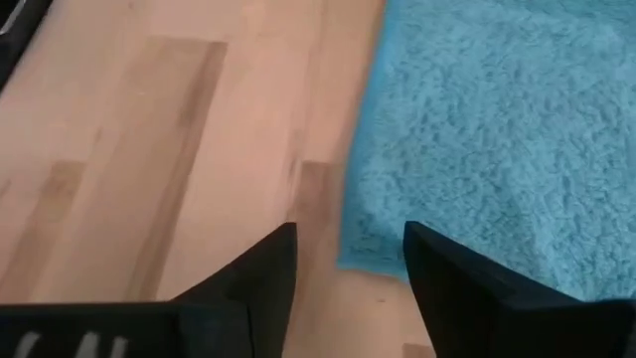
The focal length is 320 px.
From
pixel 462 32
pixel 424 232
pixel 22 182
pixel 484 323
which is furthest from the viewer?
pixel 462 32

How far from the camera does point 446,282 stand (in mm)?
77

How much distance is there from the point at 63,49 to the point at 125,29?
0.097 ft

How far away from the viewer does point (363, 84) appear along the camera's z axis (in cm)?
14.4

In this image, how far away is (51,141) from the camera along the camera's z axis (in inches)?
5.24

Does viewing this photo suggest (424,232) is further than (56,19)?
No

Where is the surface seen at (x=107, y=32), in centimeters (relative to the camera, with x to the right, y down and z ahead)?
(-10.3, -7.1, 15.4)

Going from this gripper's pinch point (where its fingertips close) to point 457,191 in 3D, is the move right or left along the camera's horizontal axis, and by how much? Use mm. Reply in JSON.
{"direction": "right", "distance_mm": 43}

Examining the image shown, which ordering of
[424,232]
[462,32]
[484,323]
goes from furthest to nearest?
1. [462,32]
2. [424,232]
3. [484,323]

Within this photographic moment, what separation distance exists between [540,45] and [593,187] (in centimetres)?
7.2

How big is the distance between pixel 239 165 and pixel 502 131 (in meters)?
0.111

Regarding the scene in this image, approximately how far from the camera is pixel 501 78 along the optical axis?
14.6 cm

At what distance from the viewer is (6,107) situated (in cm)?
13.8

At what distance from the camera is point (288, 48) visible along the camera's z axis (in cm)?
15.1

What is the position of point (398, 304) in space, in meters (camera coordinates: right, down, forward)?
(0.027, 0.043, 0.112)

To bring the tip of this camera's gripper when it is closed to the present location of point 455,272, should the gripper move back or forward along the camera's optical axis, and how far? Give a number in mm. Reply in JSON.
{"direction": "back", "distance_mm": 37}

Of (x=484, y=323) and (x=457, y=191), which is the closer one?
(x=484, y=323)

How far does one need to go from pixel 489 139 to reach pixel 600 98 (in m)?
0.057

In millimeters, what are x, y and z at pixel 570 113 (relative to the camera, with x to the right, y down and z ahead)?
(108, -29, 139)

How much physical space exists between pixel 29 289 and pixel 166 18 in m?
0.129

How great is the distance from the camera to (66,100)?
0.460ft

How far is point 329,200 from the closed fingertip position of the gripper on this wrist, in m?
0.021

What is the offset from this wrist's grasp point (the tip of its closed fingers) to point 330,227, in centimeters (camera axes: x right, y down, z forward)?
(-0.7, -0.1, 1.2)

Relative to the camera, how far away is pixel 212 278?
6.6 cm

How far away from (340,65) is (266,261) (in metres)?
0.104

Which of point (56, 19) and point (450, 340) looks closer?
point (450, 340)

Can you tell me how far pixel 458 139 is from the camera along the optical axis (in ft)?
0.442
